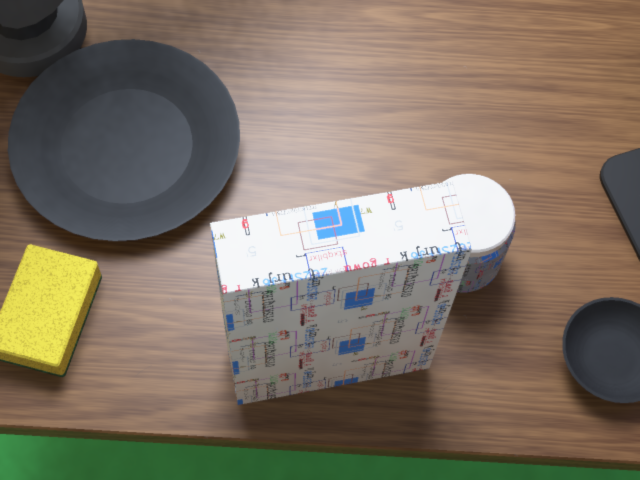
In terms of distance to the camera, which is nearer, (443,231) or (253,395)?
(443,231)

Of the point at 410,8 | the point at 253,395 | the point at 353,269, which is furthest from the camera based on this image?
the point at 410,8

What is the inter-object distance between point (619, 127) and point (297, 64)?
353 mm

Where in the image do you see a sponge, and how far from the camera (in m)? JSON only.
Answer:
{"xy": [47, 309], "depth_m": 1.093}

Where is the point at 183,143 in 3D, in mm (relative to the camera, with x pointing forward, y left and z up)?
(1207, 143, 101)

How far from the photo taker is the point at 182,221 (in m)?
1.149

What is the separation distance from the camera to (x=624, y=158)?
1207 millimetres

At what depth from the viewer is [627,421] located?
1.099 metres

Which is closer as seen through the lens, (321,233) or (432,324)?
(321,233)

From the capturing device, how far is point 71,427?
1.082 m

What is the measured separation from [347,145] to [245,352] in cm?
33.1

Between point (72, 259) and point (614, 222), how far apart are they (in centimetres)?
54.9

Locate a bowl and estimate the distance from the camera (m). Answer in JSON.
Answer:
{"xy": [605, 348], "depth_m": 1.125}

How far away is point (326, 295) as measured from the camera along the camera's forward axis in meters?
0.883

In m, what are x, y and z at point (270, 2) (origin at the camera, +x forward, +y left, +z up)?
(1.290, 0.055, 0.266)

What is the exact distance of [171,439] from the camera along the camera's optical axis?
3.581ft

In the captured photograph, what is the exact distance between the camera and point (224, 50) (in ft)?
4.138

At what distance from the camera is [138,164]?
119.5 centimetres

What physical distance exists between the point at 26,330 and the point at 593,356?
544 millimetres
